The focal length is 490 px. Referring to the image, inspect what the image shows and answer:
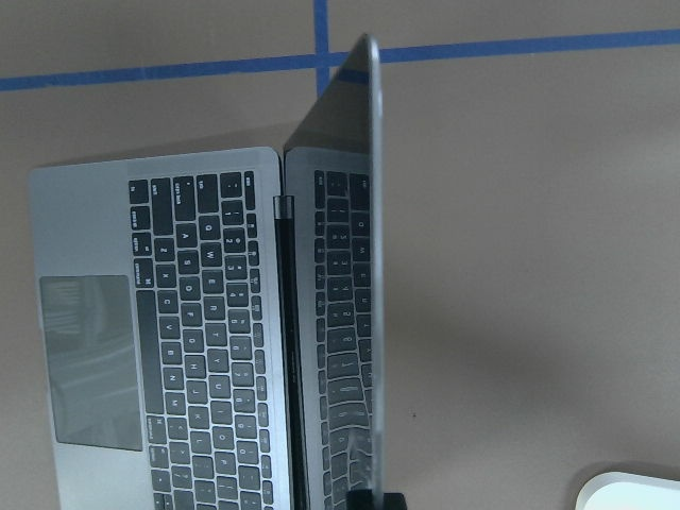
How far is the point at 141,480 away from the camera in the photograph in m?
0.396

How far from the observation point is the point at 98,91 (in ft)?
1.244

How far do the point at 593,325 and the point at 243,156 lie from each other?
0.925 feet

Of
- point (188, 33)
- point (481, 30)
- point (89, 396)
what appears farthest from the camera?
point (89, 396)

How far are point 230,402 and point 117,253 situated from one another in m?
0.144

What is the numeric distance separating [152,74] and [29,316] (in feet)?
0.717

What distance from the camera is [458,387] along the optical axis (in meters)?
0.369

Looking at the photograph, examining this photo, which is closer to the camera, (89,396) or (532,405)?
(532,405)

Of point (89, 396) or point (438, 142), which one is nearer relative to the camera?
point (438, 142)

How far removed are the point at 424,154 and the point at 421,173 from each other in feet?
0.045

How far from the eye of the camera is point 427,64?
0.352 meters

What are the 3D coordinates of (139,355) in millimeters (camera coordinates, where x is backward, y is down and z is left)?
(-385, 77, 156)

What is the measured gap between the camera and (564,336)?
14.07 inches

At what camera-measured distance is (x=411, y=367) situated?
1.219 ft

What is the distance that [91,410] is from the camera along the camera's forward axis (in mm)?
396

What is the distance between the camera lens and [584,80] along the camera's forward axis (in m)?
0.341

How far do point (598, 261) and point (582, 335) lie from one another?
5.4 cm

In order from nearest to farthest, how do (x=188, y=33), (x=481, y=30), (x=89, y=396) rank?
1. (x=481, y=30)
2. (x=188, y=33)
3. (x=89, y=396)

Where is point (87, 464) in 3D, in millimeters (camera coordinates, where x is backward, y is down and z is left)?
(-401, 170, 206)

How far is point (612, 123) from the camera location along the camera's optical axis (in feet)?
1.121

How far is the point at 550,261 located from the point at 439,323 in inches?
3.58

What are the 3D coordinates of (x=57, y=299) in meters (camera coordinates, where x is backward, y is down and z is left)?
(-0.392, 0.033, 0.224)
